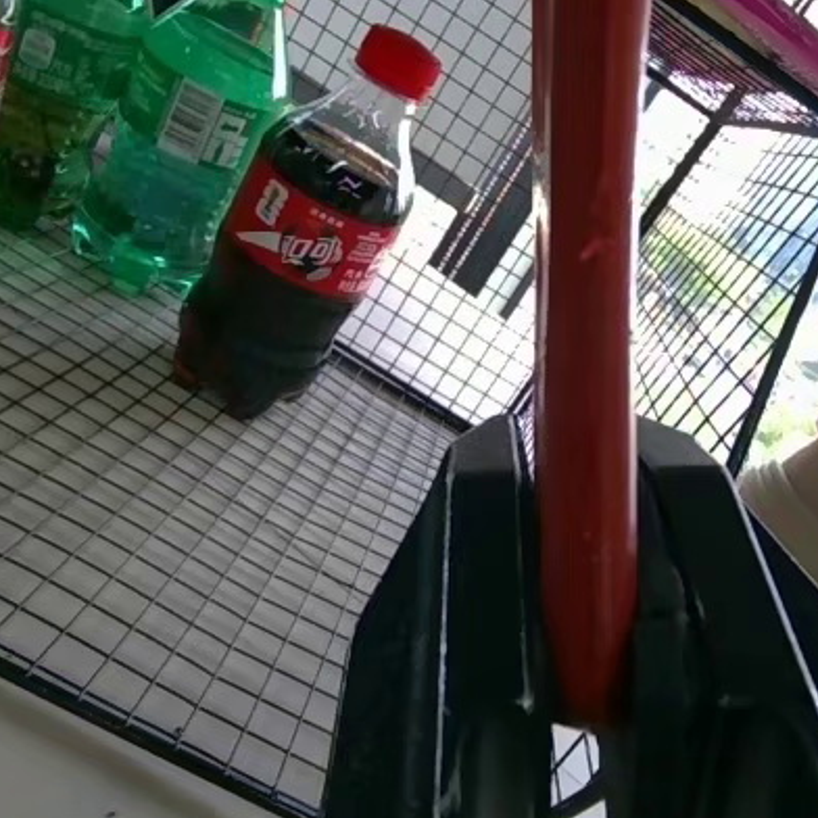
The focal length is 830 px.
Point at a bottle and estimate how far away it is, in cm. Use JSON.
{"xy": [318, 213], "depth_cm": 28.7}
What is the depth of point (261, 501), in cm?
29.1
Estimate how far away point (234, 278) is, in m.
0.299
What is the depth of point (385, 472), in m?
0.354
